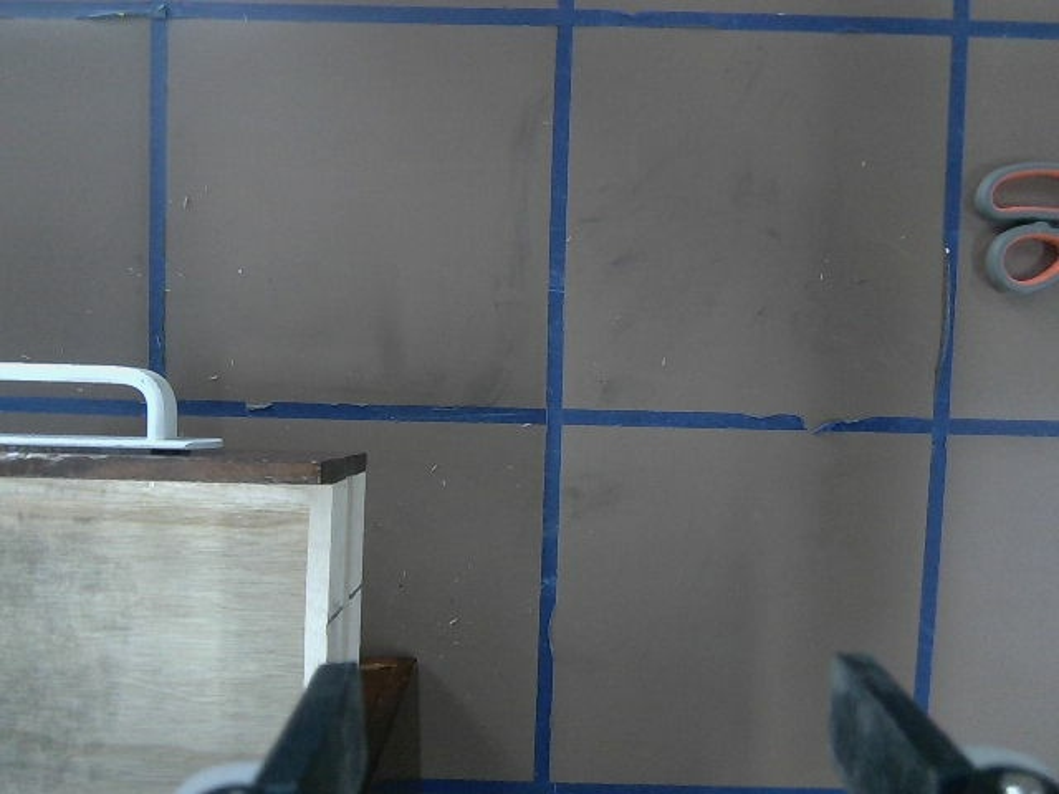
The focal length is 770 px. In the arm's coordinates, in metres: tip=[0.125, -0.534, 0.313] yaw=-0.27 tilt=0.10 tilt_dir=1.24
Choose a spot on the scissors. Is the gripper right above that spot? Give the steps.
Scissors: pixel (1020, 172)
Going straight down, the gripper lands at: (554, 492)
Offset right in the picture: about 0.280 m
Offset up in the picture: about 0.185 m
Picture right, in the arm's axes = (cos(yaw), sin(yaw)) = (cos(-0.27), sin(-0.27)) = (0.964, -0.267)
Picture up, in the arm's axes = (-sin(yaw), cos(yaw)) = (0.267, 0.964)
Move = offset right * picture right + offset up * picture up = 0.280 * (0.964, -0.267) + 0.185 * (0.267, 0.964) = (0.319, 0.104) m
Target = tip + move = (0.125, -0.534) + (0.319, 0.104) = (0.444, -0.430) m
Distance to move = sqrt(0.319^2 + 0.104^2) = 0.336 m
Lined up (within 0.02 m)? 0.336 >= 0.02, so no
